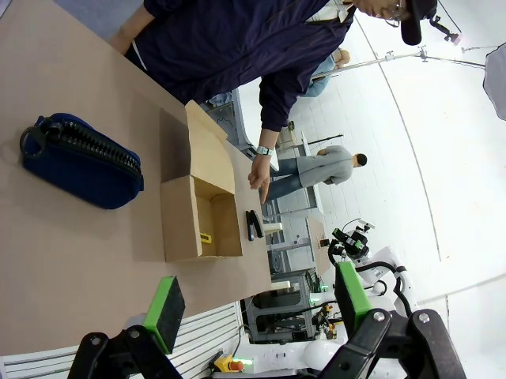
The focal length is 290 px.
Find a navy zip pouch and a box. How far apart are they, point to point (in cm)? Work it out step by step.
Navy zip pouch: pixel (64, 150), depth ≈ 32.8 cm
Box: pixel (183, 219), depth ≈ 60.3 cm
Difference across the image ≈ 15.6 cm
Depth difference = 60.3 - 32.8 = 27.5 cm
Total distance = sqrt(difference across the image^2 + depth difference^2) = sqrt(15.6^2 + 27.5^2) = 31.6 cm
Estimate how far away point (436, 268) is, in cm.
342.7
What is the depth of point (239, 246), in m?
0.79
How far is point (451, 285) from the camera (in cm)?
325.3
